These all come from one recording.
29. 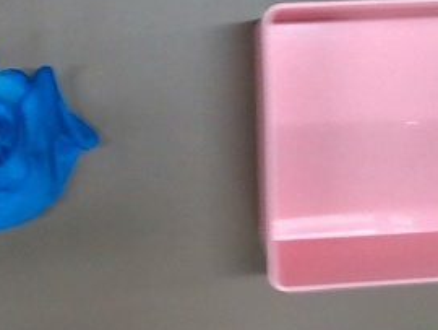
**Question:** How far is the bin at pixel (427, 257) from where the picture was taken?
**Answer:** approximately 60.0 cm

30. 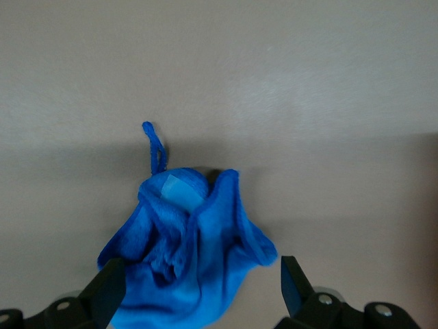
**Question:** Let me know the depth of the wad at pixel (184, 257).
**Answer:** approximately 19.2 cm

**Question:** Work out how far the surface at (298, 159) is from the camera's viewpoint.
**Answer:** approximately 21.6 cm

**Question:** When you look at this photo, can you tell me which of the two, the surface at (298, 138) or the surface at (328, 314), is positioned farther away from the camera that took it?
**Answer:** the surface at (298, 138)

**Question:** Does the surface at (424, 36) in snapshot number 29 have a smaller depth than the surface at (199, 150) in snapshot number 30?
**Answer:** no

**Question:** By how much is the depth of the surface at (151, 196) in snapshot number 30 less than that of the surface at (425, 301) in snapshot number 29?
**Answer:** 47.4 cm

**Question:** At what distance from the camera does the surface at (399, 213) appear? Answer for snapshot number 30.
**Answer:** approximately 22.0 cm

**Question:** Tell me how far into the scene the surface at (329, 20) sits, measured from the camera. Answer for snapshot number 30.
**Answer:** approximately 20.1 cm

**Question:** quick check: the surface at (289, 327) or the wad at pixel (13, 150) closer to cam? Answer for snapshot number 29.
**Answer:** the wad at pixel (13, 150)

